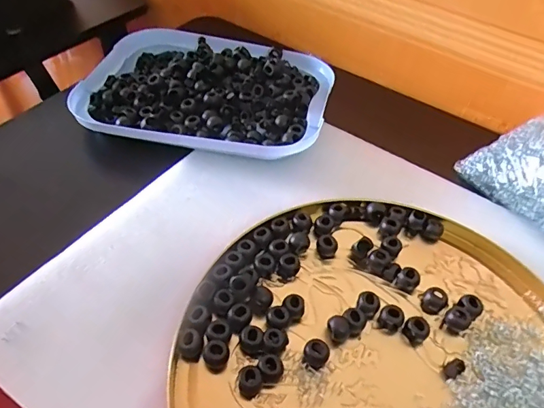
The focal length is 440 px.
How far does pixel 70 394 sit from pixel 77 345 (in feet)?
0.104

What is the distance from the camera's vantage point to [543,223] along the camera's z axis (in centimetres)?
38.9

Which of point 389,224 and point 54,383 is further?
point 389,224

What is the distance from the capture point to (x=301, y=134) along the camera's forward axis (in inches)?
16.59

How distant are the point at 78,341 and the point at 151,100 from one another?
24.2cm

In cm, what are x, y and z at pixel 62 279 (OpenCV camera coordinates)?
(-15.7, 5.7, 32.8)

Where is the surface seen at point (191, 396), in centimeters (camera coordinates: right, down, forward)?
(-5.3, 12.7, 28.9)

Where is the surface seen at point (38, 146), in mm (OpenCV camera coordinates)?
(-222, -55, 415)

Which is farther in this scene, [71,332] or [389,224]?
[389,224]

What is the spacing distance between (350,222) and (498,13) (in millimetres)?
259

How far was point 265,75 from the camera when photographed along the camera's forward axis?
1.526 ft

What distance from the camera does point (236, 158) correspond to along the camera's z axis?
42.4cm

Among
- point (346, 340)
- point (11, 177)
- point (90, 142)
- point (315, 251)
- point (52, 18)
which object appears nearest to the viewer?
point (346, 340)

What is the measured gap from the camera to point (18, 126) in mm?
409

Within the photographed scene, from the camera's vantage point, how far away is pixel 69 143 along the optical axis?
442mm

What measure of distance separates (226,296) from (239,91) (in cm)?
22.8

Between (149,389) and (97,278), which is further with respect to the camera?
(97,278)

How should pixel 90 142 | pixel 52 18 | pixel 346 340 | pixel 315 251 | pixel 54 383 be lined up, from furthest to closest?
pixel 52 18 → pixel 90 142 → pixel 315 251 → pixel 346 340 → pixel 54 383

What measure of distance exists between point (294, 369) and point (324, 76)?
12.69 inches

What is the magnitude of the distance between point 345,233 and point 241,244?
0.094 metres

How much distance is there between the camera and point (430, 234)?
14.97 inches

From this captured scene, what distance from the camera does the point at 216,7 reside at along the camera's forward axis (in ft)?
1.975

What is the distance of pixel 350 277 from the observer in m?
0.355
